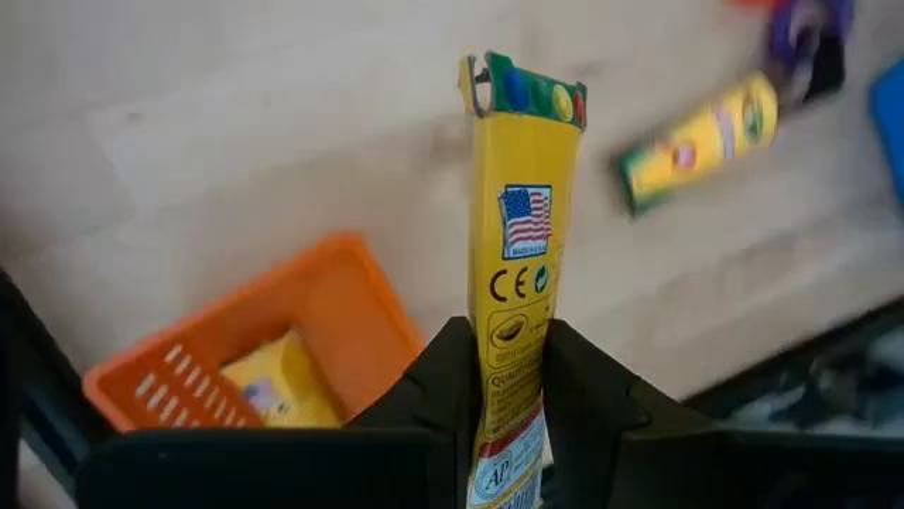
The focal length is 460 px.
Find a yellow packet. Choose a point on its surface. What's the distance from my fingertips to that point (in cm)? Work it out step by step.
Where the fingertips would meet: pixel (497, 345), depth ≈ 11.0 cm
Yellow packet: pixel (270, 400), depth ≈ 22.2 cm
Forward = object depth − fingertip depth = 22.2 − 11.0 = 11.2 cm
Right of the fingertips ≈ -10.0 cm
Down from the fingertips ≈ 4.7 cm
Total distance = √(forward² + right² + down²) = √(11.2² + (-10.0)² + 4.7²) = 15.7 cm
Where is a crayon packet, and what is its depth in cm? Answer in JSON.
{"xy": [521, 241], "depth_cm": 8.0}
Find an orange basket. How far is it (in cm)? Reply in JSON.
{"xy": [341, 303], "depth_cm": 25.1}
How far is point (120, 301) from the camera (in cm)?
21.7
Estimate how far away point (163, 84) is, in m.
0.20
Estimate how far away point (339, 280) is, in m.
0.25
